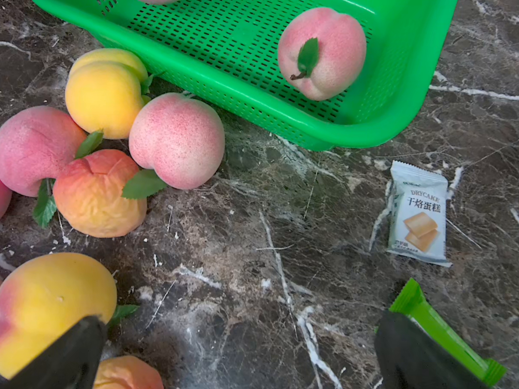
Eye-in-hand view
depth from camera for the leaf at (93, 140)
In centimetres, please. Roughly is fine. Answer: around 25 cm
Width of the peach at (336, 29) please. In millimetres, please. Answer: around 78 mm
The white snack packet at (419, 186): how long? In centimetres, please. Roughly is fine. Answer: around 8 cm
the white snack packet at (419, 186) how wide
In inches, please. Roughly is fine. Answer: around 2 in
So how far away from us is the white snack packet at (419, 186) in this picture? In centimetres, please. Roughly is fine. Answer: around 27 cm
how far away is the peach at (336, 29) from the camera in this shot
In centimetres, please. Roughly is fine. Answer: around 25 cm
